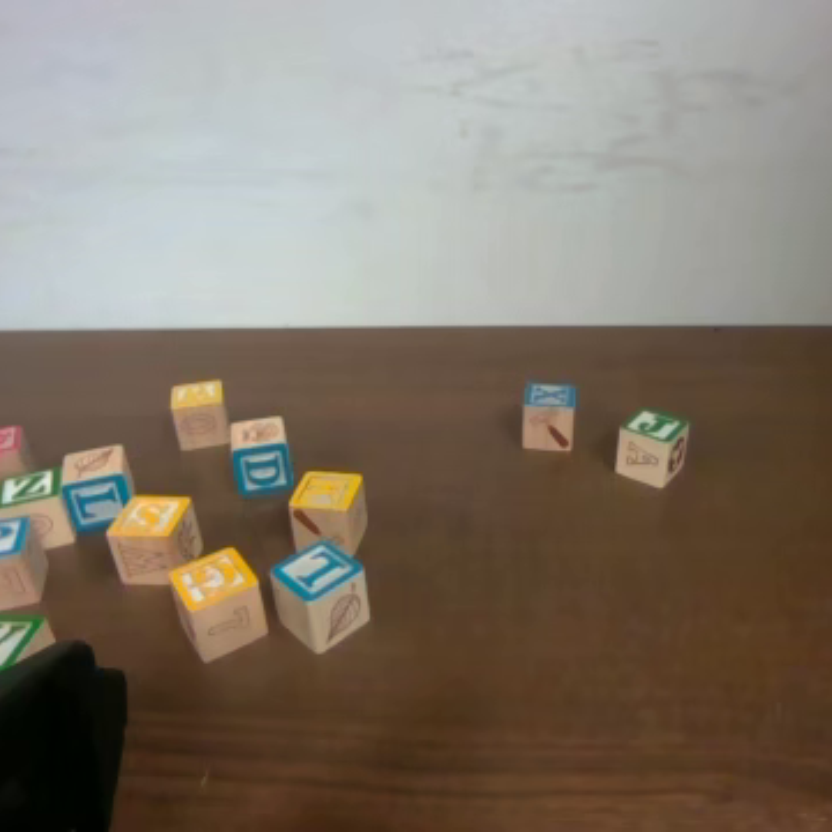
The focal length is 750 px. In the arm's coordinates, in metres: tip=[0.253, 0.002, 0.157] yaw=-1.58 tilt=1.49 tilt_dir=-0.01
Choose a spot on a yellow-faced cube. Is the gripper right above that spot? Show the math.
Yellow-faced cube: pixel (220, 597)
Spot straight below the gripper: below the picture
Error right in the picture ~ -0.108 m
Error up in the picture ~ 0.168 m
Picture right, in the arm's axes = (cos(yaw), sin(yaw)) = (cos(-1.58), sin(-1.58)) = (-0.009, -1.000)
Picture up, in the arm's axes = (-sin(yaw), cos(yaw)) = (1.000, -0.009)
Move = error right * picture right + error up * picture up = -0.108 * (-0.009, -1.000) + 0.168 * (1.000, -0.009) = (0.169, 0.106) m
Goal = tip + move = (0.253, 0.002) + (0.169, 0.106) = (0.422, 0.108) m
Distance to move = sqrt(0.169**2 + 0.106**2) = 0.199 m
Lined up (within 0.02 m)? 0.199 >= 0.02, so no
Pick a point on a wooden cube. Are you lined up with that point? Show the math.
Wooden cube: pixel (322, 602)
Spot straight below the gripper: below the picture
Error right in the picture ~ -0.065 m
Error up in the picture ~ 0.168 m
Picture right, in the arm's axes = (cos(yaw), sin(yaw)) = (cos(-1.58), sin(-1.58)) = (-0.009, -1.000)
Picture up, in the arm's axes = (-sin(yaw), cos(yaw)) = (1.000, -0.009)
Move = error right * picture right + error up * picture up = -0.065 * (-0.009, -1.000) + 0.168 * (1.000, -0.009) = (0.169, 0.063) m
Goal = tip + move = (0.253, 0.002) + (0.169, 0.063) = (0.422, 0.065) m
Distance to move = sqrt(0.169**2 + 0.063**2) = 0.180 m
Lined up (within 0.02 m)? 0.180 >= 0.02, so no
